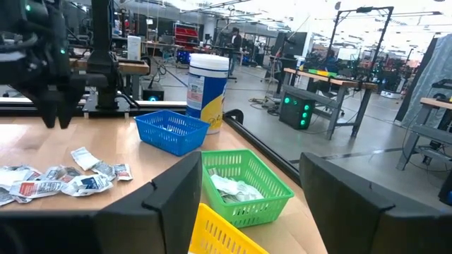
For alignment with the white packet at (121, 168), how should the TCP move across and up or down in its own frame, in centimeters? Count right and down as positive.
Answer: [-21, 18]
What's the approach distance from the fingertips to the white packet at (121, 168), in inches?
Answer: 11
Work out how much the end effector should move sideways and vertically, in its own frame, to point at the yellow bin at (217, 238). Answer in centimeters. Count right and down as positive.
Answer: [-2, 16]
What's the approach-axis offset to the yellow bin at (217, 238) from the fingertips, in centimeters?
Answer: 11
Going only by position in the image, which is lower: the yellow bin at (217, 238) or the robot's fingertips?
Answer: the yellow bin at (217, 238)
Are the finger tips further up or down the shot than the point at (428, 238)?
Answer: up
